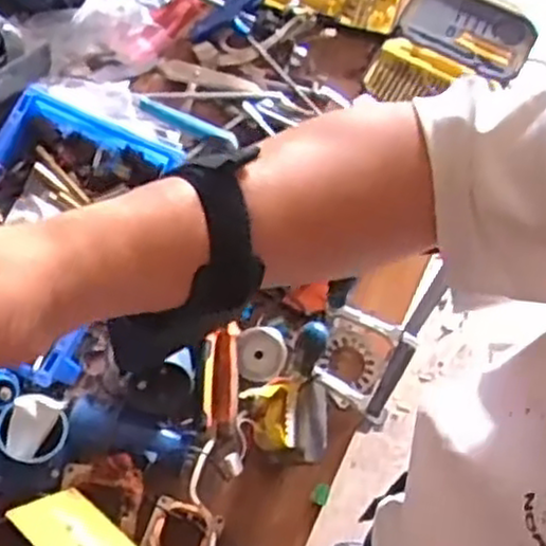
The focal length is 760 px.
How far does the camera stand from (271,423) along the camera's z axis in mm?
824

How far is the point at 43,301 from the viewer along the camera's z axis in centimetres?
27.8

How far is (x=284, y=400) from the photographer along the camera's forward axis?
82.7 centimetres

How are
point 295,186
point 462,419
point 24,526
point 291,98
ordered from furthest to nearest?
1. point 462,419
2. point 291,98
3. point 24,526
4. point 295,186

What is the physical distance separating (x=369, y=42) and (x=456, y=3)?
0.505 feet

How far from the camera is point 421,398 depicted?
167.2cm

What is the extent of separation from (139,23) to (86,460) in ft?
2.014

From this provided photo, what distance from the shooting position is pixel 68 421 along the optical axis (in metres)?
0.833

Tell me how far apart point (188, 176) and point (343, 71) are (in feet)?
2.640

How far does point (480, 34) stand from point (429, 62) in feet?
0.369

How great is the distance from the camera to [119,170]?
932 mm

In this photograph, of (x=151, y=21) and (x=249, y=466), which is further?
(x=151, y=21)

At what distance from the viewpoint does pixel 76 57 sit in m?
1.067

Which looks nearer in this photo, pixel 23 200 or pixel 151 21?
pixel 23 200

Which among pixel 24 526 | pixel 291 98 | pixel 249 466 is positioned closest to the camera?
pixel 24 526

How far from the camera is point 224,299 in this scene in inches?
13.77

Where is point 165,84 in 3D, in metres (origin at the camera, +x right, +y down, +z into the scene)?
(-0.153, -0.269, 1.073)

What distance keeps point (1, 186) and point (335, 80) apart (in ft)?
1.562

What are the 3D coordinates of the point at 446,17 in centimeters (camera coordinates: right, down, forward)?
(26.0, -38.4, 111.3)

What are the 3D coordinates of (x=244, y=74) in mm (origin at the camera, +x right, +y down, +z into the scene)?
(-40, -281, 1063)

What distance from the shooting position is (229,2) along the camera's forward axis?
111.8 centimetres

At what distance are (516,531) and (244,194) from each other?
0.224m

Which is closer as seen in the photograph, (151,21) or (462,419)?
(151,21)
